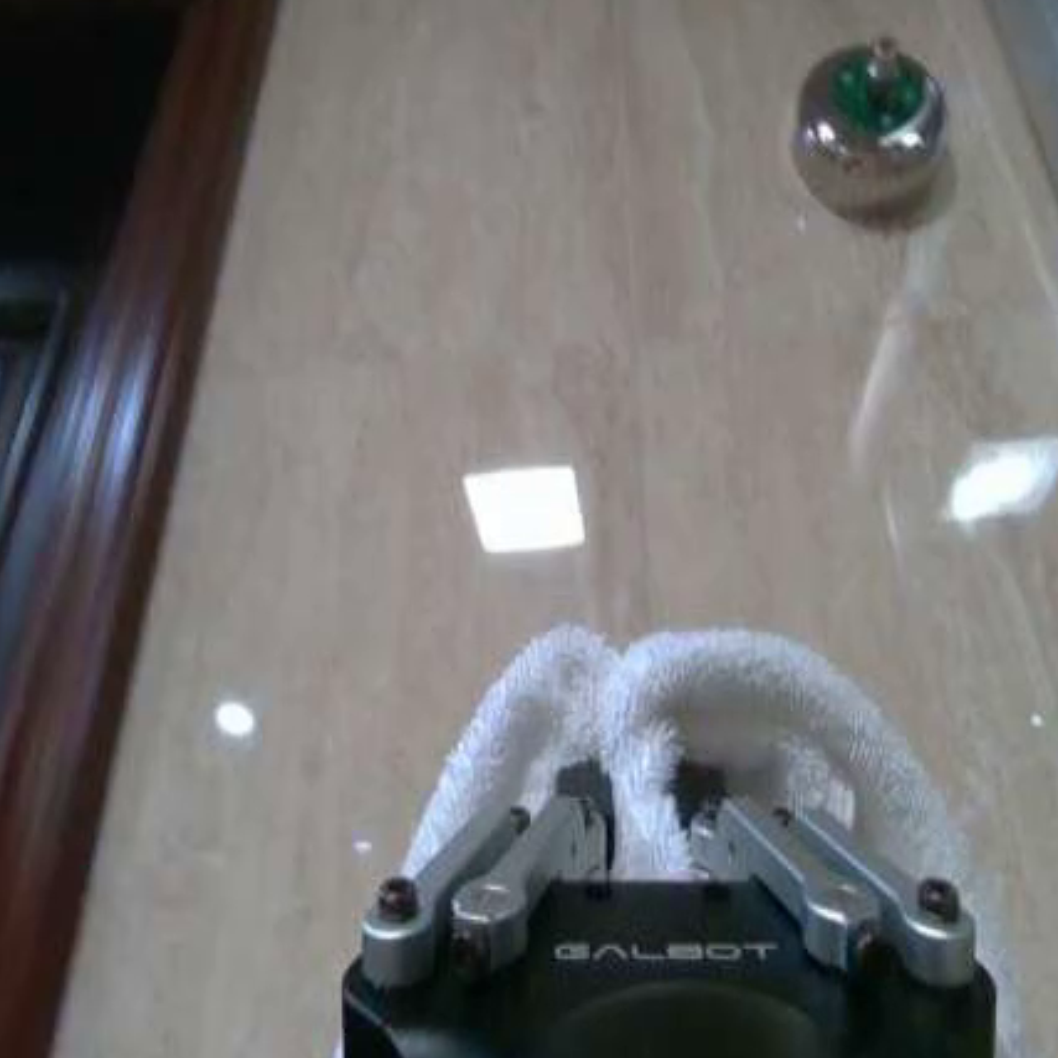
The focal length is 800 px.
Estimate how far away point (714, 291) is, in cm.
41.0
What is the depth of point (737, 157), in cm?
44.4
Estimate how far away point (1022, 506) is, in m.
0.355
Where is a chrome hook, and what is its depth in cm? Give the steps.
Pixel: (868, 132)
Edge pixels: (794, 130), (945, 130)
Size in the image = 945 - 794 = 151 px
Actual size ~ 7.6 cm
Depth = focal length * actual size / size in the image = 800 * 7.6 / 151 = 40.3 cm
